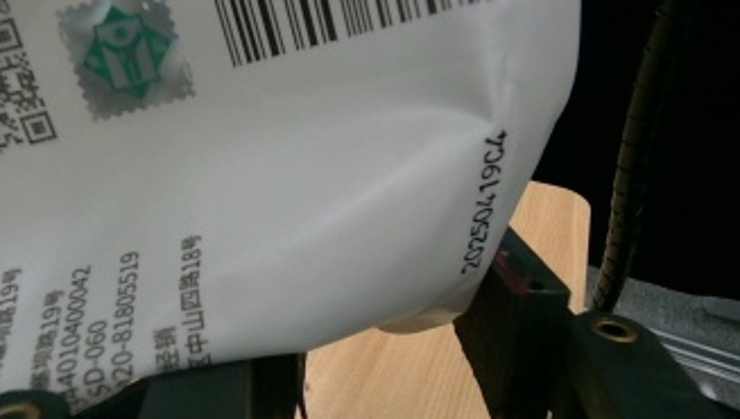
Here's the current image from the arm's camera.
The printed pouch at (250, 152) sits 7 centimetres from the camera.
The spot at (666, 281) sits 110 centimetres from the camera.
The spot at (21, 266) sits 7 centimetres from the camera.
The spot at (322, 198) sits 7 centimetres from the camera.
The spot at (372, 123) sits 7 centimetres from the camera.
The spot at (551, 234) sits 34 centimetres from the camera.
